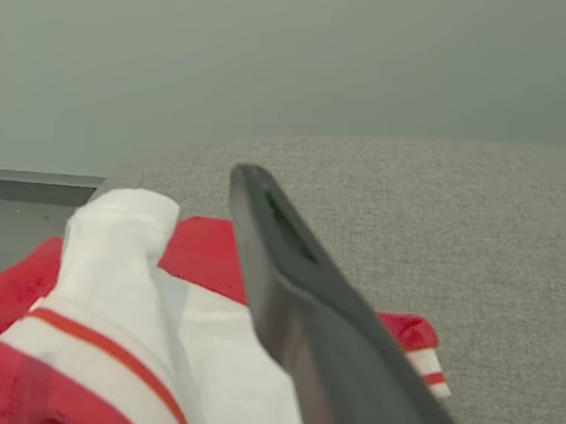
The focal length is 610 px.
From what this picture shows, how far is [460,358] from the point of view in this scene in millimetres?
272

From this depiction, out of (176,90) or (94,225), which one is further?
(176,90)

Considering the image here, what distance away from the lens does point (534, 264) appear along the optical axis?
1.024ft

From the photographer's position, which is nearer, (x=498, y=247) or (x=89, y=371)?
(x=89, y=371)

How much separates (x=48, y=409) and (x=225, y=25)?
560 millimetres

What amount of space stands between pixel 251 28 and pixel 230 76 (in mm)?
62

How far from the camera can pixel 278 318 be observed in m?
0.088

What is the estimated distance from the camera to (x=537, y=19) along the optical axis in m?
0.604

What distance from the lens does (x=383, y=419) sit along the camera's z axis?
0.071m

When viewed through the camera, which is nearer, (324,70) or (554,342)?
(554,342)

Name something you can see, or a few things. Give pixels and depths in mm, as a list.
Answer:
- garment [95,414]: 117 mm

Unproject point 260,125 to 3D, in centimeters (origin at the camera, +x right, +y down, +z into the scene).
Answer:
(-2.5, -9.8, 70.2)

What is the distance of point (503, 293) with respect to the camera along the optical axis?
29.9 centimetres

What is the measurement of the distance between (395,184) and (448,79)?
325mm

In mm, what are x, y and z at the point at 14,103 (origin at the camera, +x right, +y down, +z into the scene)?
(-337, -138, 712)

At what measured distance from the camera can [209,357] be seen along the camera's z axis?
18.4cm

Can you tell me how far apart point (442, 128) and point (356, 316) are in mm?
628

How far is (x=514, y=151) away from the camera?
389 mm
